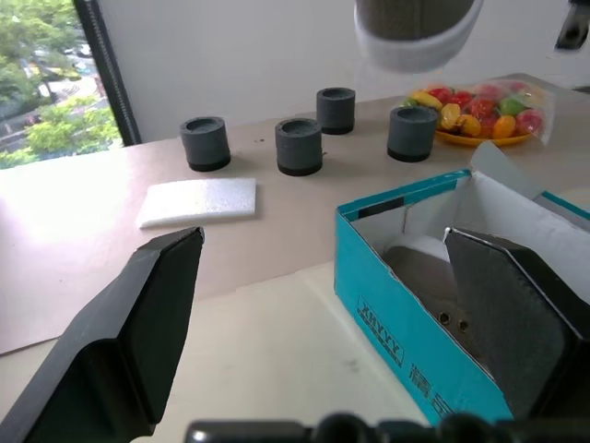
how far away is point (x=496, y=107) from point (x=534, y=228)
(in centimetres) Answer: Approx. 36.7 centimetres.
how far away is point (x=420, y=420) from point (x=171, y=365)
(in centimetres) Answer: Approx. 21.0 centimetres.
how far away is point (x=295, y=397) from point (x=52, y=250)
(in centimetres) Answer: Approx. 33.1 centimetres.
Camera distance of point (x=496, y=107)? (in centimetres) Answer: Approx. 56.2 centimetres.
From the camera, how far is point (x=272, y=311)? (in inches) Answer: Approx. 12.5 inches.
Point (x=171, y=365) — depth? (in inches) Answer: Approx. 3.0 inches.
